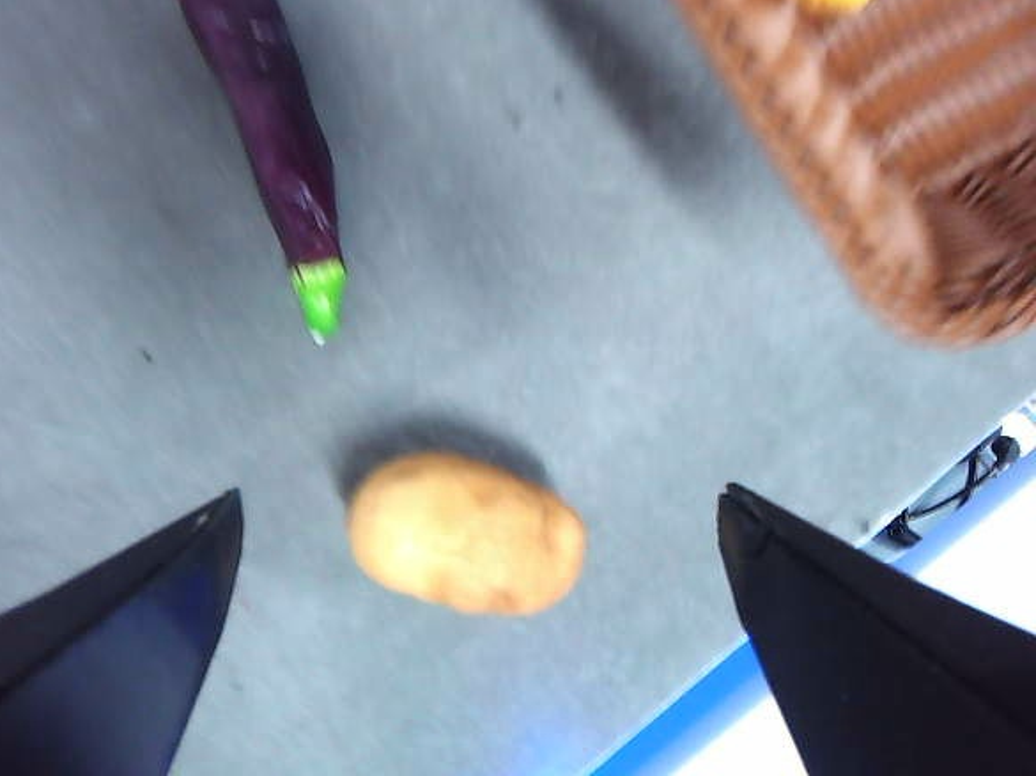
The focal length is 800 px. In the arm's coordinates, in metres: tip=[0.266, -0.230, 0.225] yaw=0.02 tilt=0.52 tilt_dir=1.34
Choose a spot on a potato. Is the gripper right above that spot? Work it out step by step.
Potato: pixel (447, 528)
Where the gripper would land: (422, 490)
Gap right in the picture ≈ 0.009 m
Gap up in the picture ≈ -0.013 m
Picture right, in the arm's axes = (cos(yaw), sin(yaw)) = (cos(0.02), sin(0.02)) = (1.000, 0.020)
Picture up, in the arm's axes = (-sin(yaw), cos(yaw)) = (-0.020, 1.000)
Move = gap right × picture right + gap up × picture up = 0.009 × (1.000, 0.020) + (-0.013) × (-0.020, 1.000) = (0.009, -0.013) m
Target = tip + move = (0.266, -0.230) + (0.009, -0.013) = (0.275, -0.243) m
Length of the move = √(0.009² + (-0.013)²) = 0.016 m
Lined up (within 0.02 m)? 0.016 < 0.02, so yes
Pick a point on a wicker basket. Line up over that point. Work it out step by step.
Wicker basket: pixel (891, 110)
Where the gripper would land: (422, 490)
Gap right in the picture ≈ 0.166 m
Gap up in the picture ≈ 0.133 m
Picture right, in the arm's axes = (cos(yaw), sin(yaw)) = (cos(0.02), sin(0.02)) = (1.000, 0.020)
Picture up, in the arm's axes = (-sin(yaw), cos(yaw)) = (-0.020, 1.000)
Move = gap right × picture right + gap up × picture up = 0.166 × (1.000, 0.020) + 0.133 × (-0.020, 1.000) = (0.163, 0.136) m
Target = tip + move = (0.266, -0.230) + (0.163, 0.136) = (0.429, -0.094) m
Length of the move = √(0.163² + 0.136²) = 0.212 m
Already lined up (within 0.02 m)? 0.212 ≥ 0.02, so no
